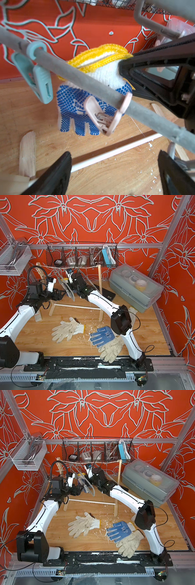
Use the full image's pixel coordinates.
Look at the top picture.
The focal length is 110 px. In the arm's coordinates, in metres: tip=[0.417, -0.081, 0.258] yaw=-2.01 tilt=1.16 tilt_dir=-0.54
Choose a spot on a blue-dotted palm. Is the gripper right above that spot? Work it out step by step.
Blue-dotted palm: at (72, 104)
Where the gripper would land: (92, 177)
Gap right in the image ≈ -0.047 m
Gap up in the image ≈ 0.053 m
Image right, in the arm's axes = (cos(yaw), sin(yaw)) = (cos(-2.01), sin(-2.01)) = (-0.425, -0.905)
Image up, in the arm's axes = (-sin(yaw), cos(yaw)) = (0.905, -0.425)
Move = gap right × image right + gap up × image up = -0.047 × (-0.425, -0.905) + 0.053 × (0.905, -0.425) = (0.068, 0.020) m
Goal = tip + move = (0.417, -0.081) + (0.068, 0.020) = (0.485, -0.061) m
Distance to move = √(0.068² + 0.020²) = 0.071 m
Lined up (within 0.02 m)? 0.071 ≥ 0.02, so no
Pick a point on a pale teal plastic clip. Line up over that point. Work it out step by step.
Pale teal plastic clip: at (37, 80)
Where the gripper would land: (92, 177)
Gap right in the image ≈ -0.074 m
Gap up in the image ≈ 0.046 m
Image right, in the arm's axes = (cos(yaw), sin(yaw)) = (cos(-2.01), sin(-2.01)) = (-0.425, -0.905)
Image up, in the arm's axes = (-sin(yaw), cos(yaw)) = (0.905, -0.425)
Move = gap right × image right + gap up × image up = -0.074 × (-0.425, -0.905) + 0.046 × (0.905, -0.425) = (0.073, 0.047) m
Goal = tip + move = (0.417, -0.081) + (0.073, 0.047) = (0.490, -0.034) m
Distance to move = √(0.073² + 0.047²) = 0.087 m
Lined up to begin with (within 0.02 m)? 0.087 ≥ 0.02, so no
